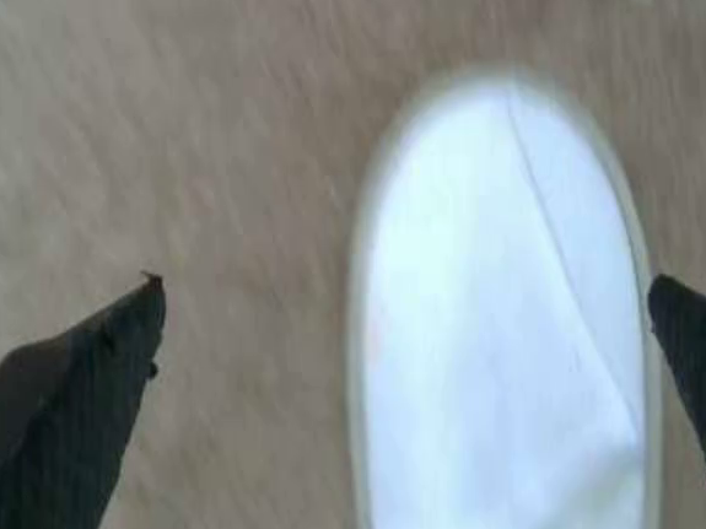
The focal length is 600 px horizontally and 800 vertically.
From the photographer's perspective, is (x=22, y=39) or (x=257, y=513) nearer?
(x=257, y=513)

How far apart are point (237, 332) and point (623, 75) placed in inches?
6.12

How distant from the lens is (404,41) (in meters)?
0.23

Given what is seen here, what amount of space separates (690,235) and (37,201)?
243 mm

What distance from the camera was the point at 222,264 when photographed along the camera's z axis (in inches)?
8.73

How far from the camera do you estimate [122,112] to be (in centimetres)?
24.5

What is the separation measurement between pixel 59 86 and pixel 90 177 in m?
0.04

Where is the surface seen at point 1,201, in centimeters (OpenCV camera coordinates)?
(-14.2, -1.9, 24.3)

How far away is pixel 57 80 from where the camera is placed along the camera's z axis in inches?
10.01

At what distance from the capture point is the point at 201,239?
225 mm

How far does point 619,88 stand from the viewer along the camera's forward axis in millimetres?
215

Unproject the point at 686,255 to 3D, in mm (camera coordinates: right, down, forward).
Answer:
(111, -2, 197)

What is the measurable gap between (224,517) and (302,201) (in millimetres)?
90

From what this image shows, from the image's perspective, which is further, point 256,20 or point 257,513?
point 256,20

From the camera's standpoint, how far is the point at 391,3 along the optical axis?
240mm

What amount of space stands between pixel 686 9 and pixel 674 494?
13.2 cm

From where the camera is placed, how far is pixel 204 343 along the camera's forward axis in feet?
0.70

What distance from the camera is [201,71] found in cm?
24.4

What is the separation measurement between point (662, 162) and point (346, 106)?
0.11 meters

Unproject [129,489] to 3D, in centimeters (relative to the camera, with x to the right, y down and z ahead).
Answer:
(-7.7, 5.8, 20.4)
